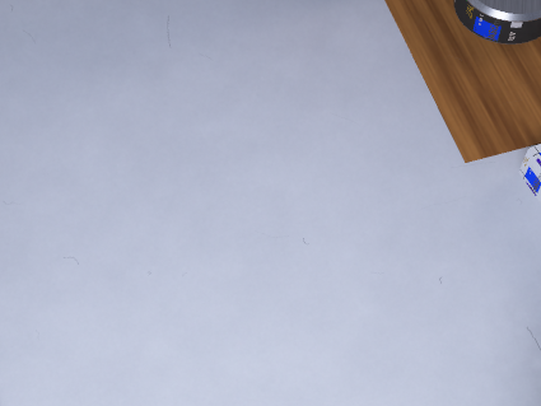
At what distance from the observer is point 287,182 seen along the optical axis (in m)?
0.60

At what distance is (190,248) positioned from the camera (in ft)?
1.88

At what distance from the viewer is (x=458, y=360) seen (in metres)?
0.52

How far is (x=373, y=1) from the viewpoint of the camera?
0.69 m

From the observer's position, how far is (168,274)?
562 mm

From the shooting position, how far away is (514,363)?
520 mm
